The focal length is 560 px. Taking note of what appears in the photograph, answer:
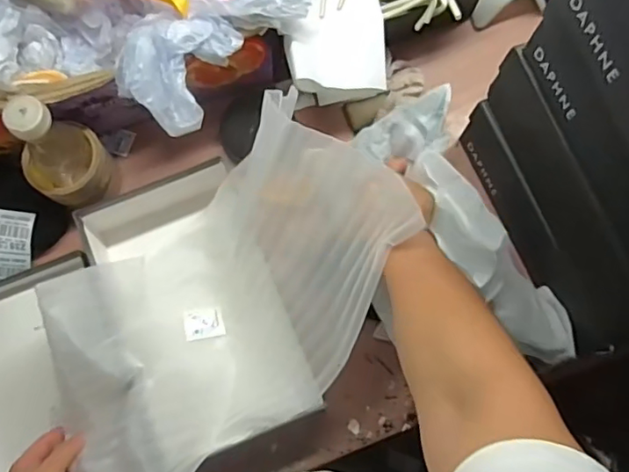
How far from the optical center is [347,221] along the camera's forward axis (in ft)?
1.76

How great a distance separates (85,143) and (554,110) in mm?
486

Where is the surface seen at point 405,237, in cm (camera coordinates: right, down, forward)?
(7.6, 0.2, 47.9)

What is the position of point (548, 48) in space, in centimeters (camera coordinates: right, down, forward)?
(20.8, -16.7, 52.0)

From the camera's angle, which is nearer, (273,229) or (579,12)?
(579,12)

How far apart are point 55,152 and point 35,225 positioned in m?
0.11

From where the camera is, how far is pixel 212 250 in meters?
0.65

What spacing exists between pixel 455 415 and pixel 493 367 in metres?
0.04

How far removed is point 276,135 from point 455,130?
309 mm

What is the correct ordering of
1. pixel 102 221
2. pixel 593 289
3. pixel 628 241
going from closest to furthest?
pixel 628 241, pixel 593 289, pixel 102 221

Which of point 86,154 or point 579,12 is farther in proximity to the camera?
point 86,154

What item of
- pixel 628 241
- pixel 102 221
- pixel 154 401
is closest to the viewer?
pixel 628 241

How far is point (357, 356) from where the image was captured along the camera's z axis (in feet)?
2.16

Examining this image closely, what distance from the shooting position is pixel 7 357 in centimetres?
63.9

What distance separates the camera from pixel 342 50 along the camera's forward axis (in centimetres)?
65.3

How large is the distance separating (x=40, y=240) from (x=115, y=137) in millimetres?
159

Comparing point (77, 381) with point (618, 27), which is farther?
point (77, 381)

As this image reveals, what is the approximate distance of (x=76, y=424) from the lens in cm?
56.7

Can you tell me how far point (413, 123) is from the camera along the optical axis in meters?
0.64

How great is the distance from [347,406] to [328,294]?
0.17 m

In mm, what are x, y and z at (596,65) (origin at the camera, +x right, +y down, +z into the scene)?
(211, -127, 438)

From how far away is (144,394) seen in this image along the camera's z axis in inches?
21.01

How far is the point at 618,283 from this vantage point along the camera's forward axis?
21.34 inches
